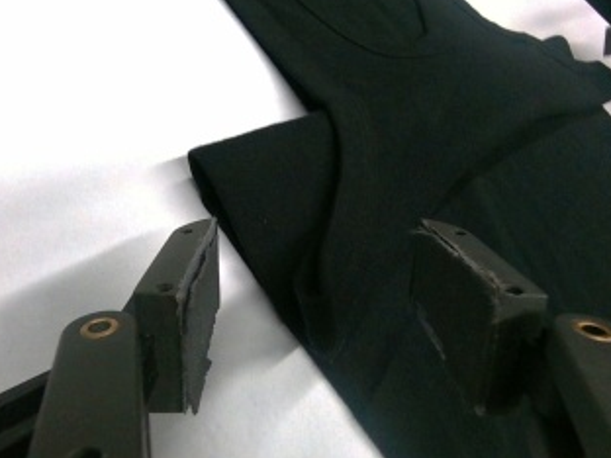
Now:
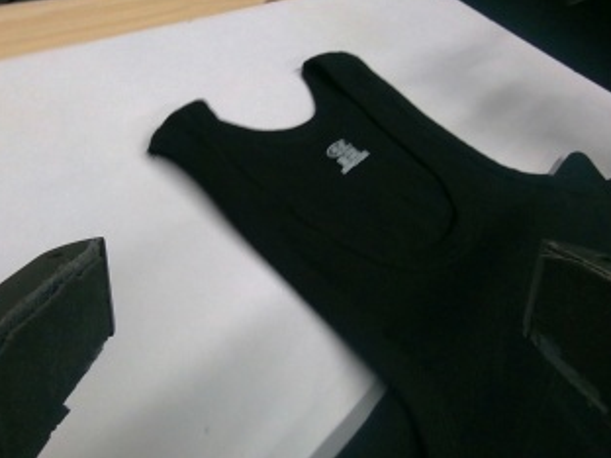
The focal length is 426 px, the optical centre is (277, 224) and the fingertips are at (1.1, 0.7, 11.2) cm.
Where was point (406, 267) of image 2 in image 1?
[365, 47]
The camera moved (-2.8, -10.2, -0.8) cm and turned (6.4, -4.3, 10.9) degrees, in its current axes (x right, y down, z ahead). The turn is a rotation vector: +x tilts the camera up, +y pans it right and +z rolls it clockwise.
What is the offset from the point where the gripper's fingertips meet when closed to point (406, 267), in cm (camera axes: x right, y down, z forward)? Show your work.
Match in image 1: (365, 47)
Lens distortion: small
Without the rotation = (365, 47) rotated by (-6.4, 4.3, -10.9) degrees = (364, 82)
Shift in y = 82 - 267 = -185 px
Pixels from centre = 82 - 224 = -142 px
Depth = (focal length · move down - pixels from centre · move ahead) / shift = (426 · (-10.2) - (-142) · (-0.8)) / (-185) = (-4345.2 - 113.6) / (-185) = -4458.8 / (-185) = 24.1 cm
Right of the camera = (x - centre x) · depth / focal length = (406 - 277) · 24.1 / 426 = 7.3 cm
Down from the camera = (y - centre y) · depth / focal length = (267 - 224) · 24.1 / 426 = 2.4 cm
Offset = (right, down, depth) - fingertips = (7.3, 2.4, 24.1) - (1.1, 0.7, 11.2) = (6.2, 1.7, 12.9) cm
Between the fingers? no
